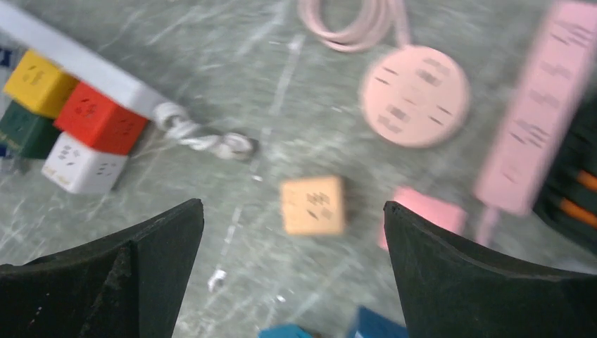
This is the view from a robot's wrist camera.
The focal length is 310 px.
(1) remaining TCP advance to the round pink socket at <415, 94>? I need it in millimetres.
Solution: 169
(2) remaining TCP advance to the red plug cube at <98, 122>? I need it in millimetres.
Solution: 167
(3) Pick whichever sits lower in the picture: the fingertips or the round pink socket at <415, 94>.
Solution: The fingertips.
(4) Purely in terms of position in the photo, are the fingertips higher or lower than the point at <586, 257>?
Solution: Higher.
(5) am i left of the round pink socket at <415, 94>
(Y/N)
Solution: Y.
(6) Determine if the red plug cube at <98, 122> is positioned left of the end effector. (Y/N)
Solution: Y.
